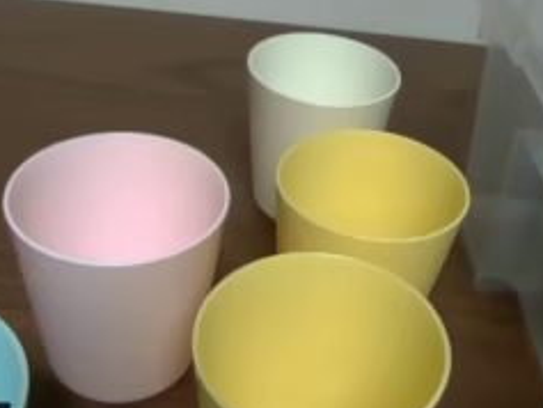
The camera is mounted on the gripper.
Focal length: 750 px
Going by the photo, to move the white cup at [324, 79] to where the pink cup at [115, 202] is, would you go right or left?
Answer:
left
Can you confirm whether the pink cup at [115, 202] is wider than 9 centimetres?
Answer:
no
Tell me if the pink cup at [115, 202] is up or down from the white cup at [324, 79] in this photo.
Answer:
down
